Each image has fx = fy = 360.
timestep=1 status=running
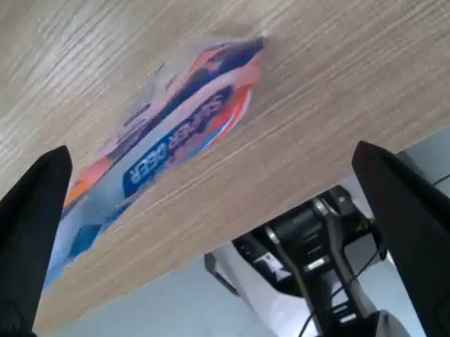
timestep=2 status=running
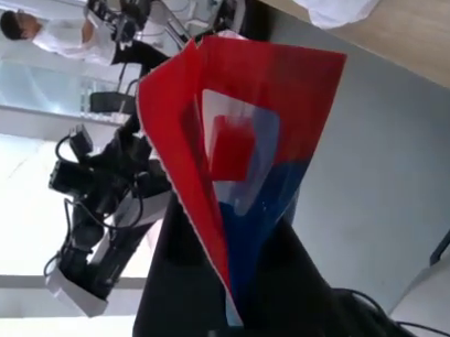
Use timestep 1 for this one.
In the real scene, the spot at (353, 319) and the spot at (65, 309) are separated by 64 cm, point to point.
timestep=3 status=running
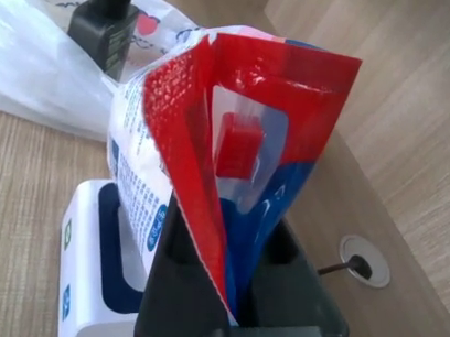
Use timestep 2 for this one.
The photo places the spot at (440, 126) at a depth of 126 cm.
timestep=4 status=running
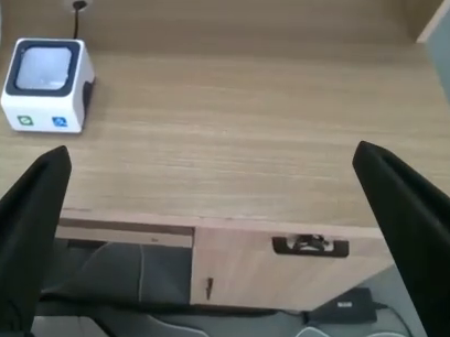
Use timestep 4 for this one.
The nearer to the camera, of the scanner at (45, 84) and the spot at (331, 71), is the scanner at (45, 84).
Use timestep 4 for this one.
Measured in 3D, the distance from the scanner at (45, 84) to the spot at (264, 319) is 94 cm.
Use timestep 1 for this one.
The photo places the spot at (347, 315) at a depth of 82 cm.
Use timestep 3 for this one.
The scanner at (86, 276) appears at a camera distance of 18 cm.
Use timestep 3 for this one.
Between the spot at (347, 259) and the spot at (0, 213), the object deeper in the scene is the spot at (347, 259).
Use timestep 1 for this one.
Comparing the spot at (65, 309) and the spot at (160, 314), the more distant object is the spot at (160, 314).
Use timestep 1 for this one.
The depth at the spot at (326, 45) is 24 cm.
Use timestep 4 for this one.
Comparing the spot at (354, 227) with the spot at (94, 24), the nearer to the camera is the spot at (354, 227).
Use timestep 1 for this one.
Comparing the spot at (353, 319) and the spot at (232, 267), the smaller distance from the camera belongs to the spot at (353, 319).
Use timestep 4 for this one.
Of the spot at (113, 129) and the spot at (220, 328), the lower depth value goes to the spot at (113, 129).
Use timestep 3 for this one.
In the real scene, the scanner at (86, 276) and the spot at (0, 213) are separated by 10 cm, point to point.
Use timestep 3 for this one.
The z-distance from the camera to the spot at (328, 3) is 59 cm.
